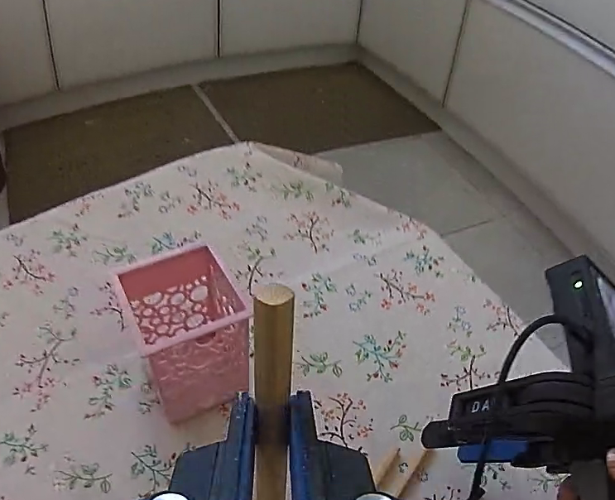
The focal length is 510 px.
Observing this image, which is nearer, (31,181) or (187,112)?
(31,181)

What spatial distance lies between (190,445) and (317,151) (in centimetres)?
83.6

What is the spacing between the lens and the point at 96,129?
1.088m

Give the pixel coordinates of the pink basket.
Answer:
(185, 335)

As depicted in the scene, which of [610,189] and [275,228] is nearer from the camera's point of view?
[275,228]

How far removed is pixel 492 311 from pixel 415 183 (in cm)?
61.9

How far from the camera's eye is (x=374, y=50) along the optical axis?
131.0cm

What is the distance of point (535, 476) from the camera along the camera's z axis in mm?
349

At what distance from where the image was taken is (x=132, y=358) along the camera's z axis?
0.396 meters

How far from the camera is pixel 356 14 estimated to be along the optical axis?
1304 mm

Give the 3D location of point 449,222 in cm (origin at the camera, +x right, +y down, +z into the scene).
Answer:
(27.6, -5.6, 97.1)

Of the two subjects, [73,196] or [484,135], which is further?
[484,135]

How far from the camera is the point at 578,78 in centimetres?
77.6

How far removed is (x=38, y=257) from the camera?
0.452 metres

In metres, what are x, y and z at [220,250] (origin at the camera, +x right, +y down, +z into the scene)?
(-0.083, 0.000, 0.487)

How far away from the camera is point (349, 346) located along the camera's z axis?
1.397 feet

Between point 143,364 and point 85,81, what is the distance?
3.082 feet

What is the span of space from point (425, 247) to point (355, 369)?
0.173 m
